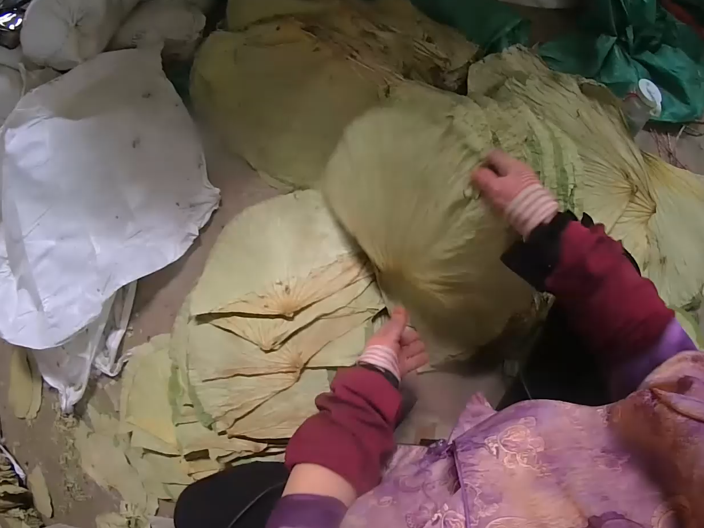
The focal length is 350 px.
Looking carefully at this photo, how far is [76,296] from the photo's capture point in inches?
30.61

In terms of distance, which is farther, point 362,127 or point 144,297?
point 144,297

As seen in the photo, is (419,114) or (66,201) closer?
(419,114)

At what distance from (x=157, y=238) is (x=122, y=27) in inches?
27.80

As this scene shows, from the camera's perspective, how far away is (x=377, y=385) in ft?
1.39

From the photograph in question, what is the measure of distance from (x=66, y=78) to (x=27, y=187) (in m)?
0.38

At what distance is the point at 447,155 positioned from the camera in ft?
1.46

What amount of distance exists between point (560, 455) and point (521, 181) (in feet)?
0.94

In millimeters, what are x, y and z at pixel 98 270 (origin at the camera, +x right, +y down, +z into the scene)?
(-704, 14, 799)

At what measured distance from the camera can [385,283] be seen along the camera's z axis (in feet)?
2.26

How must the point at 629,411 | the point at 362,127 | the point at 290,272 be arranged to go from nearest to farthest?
the point at 629,411, the point at 362,127, the point at 290,272

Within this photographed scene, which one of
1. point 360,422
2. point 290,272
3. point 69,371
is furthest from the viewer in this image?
point 69,371

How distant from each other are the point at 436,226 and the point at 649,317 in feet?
1.07

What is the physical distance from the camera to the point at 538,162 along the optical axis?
0.47 m

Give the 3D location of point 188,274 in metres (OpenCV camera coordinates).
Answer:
(-0.415, 0.024, 0.828)

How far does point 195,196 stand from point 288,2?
0.56m

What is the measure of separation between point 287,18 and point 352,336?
0.69m

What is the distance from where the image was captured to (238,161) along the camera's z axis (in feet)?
2.67

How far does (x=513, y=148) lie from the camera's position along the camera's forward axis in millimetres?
488

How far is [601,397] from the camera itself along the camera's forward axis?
309 millimetres

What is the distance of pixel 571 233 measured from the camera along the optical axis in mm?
317

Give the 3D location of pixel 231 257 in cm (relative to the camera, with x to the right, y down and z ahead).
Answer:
(-27.1, -1.4, 76.2)

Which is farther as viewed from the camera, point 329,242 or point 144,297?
point 144,297
